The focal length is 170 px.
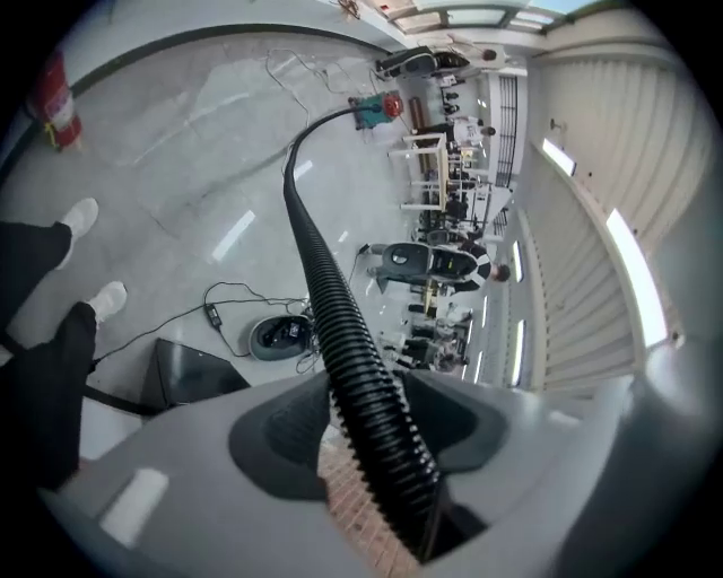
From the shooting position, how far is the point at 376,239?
210.8 centimetres

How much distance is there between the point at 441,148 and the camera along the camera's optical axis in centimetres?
161.6

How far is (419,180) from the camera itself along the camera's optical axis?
11.629 feet

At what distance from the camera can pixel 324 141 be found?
1055 mm

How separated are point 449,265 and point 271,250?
144.9 centimetres

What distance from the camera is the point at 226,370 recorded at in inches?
28.21

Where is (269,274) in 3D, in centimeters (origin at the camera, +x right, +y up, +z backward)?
(-56.9, 8.8, -93.6)

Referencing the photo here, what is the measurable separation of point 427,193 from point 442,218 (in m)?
0.819

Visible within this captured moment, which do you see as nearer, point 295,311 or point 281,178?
point 281,178

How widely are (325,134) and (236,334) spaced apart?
1.527 m

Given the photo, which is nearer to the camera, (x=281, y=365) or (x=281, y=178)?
(x=281, y=178)

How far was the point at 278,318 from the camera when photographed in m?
1.000

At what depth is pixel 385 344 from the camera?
113.91 inches

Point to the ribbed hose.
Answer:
(338,329)

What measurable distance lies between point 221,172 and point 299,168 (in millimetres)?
515

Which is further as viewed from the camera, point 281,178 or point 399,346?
point 399,346

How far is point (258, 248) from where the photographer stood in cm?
84.2

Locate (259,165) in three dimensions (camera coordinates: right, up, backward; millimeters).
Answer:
(-577, 678, -720)
